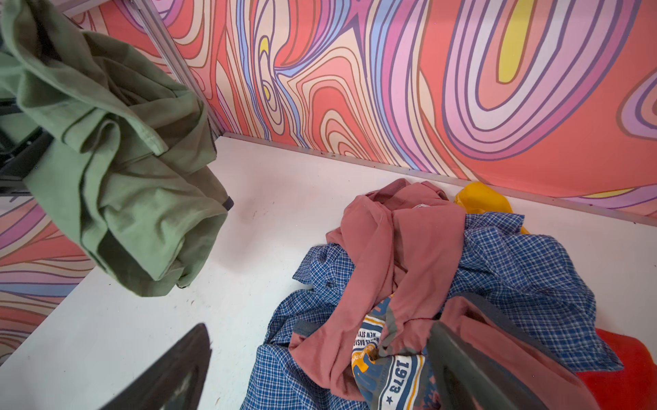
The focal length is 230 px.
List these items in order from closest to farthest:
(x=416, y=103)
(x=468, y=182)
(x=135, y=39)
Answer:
(x=416, y=103) → (x=468, y=182) → (x=135, y=39)

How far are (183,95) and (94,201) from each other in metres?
0.134

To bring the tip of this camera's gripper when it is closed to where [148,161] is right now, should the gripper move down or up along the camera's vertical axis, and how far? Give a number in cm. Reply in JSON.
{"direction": "up", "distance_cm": 9.0}

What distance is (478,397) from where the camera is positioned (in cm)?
6.6

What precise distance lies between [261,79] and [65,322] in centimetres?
64.5

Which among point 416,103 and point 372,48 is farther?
point 416,103

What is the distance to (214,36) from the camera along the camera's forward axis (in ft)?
1.770

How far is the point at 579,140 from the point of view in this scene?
1.152ft

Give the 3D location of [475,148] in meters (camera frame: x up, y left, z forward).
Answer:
(0.098, -0.303, 0.435)

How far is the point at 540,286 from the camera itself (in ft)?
0.791

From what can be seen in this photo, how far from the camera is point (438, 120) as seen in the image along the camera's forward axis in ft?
1.414

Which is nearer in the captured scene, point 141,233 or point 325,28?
point 141,233

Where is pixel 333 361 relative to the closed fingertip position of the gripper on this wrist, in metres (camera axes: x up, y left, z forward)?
(-0.125, -0.022, 0.177)

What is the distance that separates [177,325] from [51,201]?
0.957 feet

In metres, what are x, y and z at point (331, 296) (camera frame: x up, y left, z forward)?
(-0.127, -0.022, 0.338)

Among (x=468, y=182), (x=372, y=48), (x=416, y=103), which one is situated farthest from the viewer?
(x=468, y=182)

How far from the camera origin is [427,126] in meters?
0.448

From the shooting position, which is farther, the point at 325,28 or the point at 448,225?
the point at 325,28

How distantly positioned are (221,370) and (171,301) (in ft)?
0.560

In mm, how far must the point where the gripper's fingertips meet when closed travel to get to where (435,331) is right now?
48

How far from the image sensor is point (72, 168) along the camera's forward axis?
0.202 metres

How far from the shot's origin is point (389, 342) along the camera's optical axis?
0.264 metres

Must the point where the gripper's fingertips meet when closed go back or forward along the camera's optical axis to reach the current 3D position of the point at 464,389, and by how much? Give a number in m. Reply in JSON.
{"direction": "back", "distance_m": 0.019}

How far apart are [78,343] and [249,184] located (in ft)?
1.432

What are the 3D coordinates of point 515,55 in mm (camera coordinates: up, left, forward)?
(195, -280, 320)

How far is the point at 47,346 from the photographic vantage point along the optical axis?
0.444m

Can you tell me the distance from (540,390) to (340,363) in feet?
0.582
